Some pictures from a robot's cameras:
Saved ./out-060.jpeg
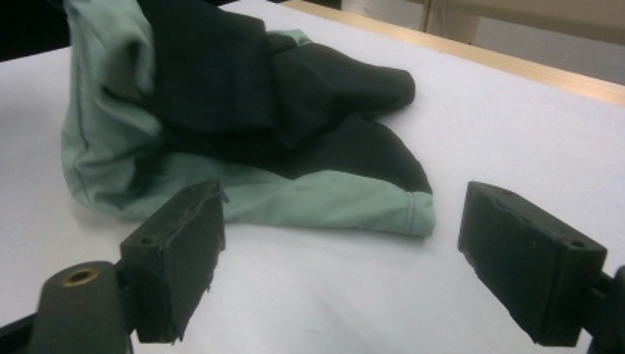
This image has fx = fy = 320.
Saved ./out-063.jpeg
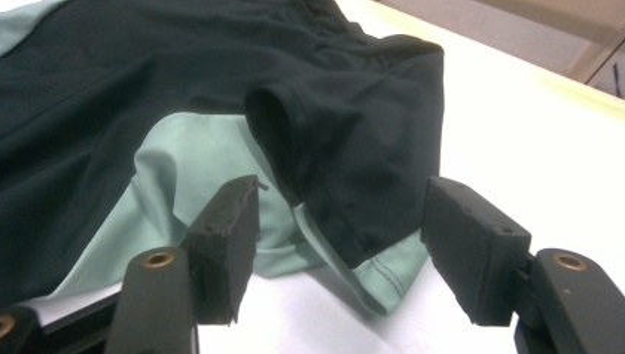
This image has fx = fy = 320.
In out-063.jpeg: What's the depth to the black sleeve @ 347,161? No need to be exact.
That's 0.16 m.
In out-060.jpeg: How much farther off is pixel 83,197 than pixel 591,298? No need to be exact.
Roughly 0.14 m farther from the camera.
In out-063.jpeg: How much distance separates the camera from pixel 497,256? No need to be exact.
Roughly 0.07 m from the viewpoint.
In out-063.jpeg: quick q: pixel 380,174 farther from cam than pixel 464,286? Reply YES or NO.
YES
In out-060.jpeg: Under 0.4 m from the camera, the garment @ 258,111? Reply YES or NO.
YES
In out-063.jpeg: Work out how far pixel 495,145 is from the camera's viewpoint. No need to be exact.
The camera is 0.24 m from pixel 495,145.
